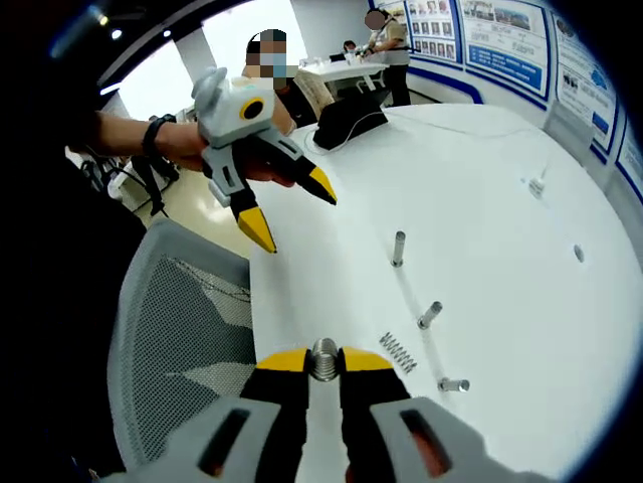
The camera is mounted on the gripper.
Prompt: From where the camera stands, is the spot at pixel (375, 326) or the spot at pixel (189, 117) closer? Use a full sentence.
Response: Looking at the spot at pixel (375, 326) and the spot at pixel (189, 117), what sits nearer the lens is the spot at pixel (375, 326).

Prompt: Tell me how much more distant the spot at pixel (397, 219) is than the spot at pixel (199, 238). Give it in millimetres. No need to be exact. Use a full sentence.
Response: With the spot at pixel (199, 238) set to zero depth, the spot at pixel (397, 219) sits at 47mm.

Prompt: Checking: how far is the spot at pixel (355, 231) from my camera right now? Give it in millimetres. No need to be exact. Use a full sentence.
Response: From the lens, the spot at pixel (355, 231) is about 311mm away.

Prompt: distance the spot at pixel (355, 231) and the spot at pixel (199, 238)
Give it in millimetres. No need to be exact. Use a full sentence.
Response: The distance separating the spot at pixel (355, 231) and the spot at pixel (199, 238) is roughly 228mm.

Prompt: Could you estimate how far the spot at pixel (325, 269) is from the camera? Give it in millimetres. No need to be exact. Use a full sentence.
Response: The spot at pixel (325, 269) has a depth from the camera of 286mm.

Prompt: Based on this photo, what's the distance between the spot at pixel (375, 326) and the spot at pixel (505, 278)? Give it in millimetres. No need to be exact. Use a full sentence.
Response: The segment joining the spot at pixel (375, 326) and the spot at pixel (505, 278) has a length of 200mm.

